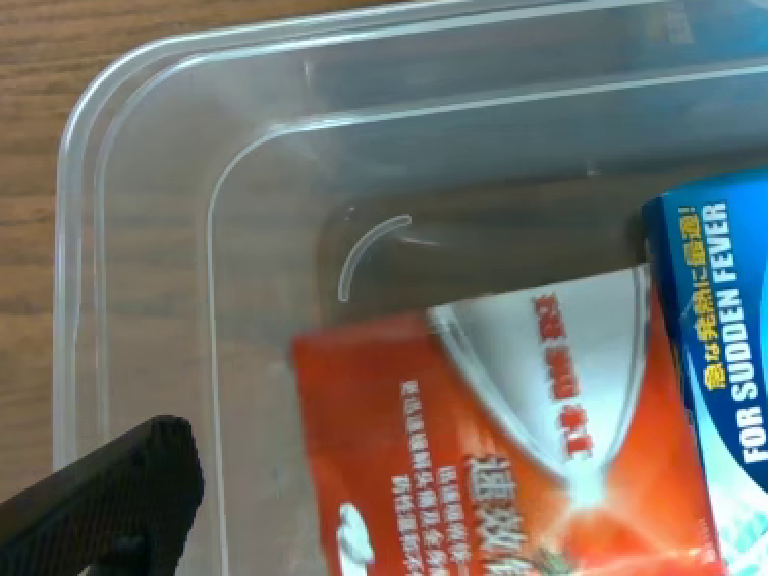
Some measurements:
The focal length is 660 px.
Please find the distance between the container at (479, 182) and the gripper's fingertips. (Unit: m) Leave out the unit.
0.104
